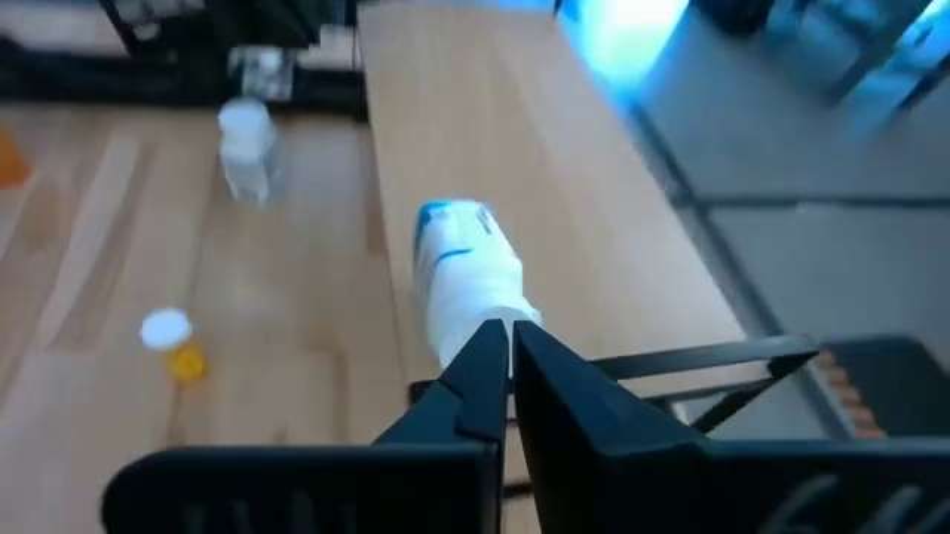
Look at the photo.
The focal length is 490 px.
Determine the length of the white bottle seen at (248, 132). (in centimeters)
Answer:
8.9
Can the hand, opened 10 centimeters, get around the white bottle seen at (248, 132)? Reply YES or NO.
Answer:
YES
